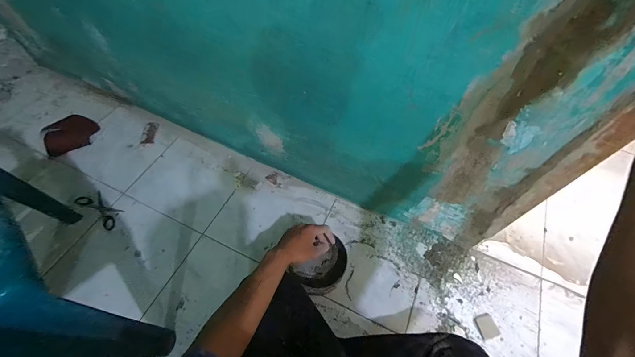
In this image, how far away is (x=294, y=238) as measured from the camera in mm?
603

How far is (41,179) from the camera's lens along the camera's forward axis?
2.999 feet

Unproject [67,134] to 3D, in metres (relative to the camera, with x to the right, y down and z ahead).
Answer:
(-0.830, -0.144, 0.944)

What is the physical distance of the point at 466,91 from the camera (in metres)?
0.456

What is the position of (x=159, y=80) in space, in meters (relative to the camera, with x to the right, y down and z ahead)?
(-0.524, -0.324, 0.947)

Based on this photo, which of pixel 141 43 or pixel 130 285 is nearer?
pixel 130 285

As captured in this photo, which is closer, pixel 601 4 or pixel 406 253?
pixel 601 4

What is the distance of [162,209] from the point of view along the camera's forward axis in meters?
0.861

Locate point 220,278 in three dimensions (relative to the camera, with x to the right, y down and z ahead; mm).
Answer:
(-259, 267, 763)

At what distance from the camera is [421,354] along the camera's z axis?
0.557 meters

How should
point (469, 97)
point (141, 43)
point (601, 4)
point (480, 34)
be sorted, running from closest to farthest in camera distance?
point (601, 4), point (480, 34), point (469, 97), point (141, 43)

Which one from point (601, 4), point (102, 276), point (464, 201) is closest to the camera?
point (601, 4)

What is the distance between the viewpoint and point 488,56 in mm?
401

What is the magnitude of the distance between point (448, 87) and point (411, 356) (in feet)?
1.675

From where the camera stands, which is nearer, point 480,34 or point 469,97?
point 480,34

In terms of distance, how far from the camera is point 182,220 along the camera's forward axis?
844 millimetres

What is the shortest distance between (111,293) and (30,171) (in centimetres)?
51.4

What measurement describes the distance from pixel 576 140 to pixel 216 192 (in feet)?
2.804

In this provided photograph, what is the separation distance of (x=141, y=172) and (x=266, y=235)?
1.553ft

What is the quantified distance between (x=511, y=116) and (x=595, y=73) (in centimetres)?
10.6

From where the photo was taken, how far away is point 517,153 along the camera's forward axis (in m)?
0.499

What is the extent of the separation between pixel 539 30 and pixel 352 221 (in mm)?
609

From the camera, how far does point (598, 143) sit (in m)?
0.425
